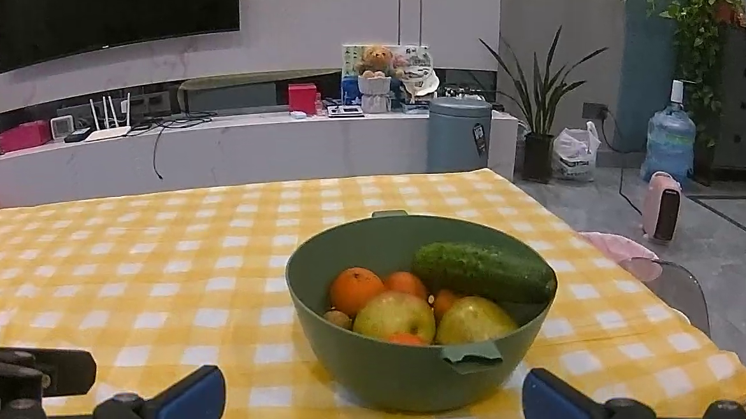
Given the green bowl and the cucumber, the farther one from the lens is the cucumber.
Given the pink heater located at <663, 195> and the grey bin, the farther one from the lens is the grey bin.
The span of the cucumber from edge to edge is 4 centimeters.
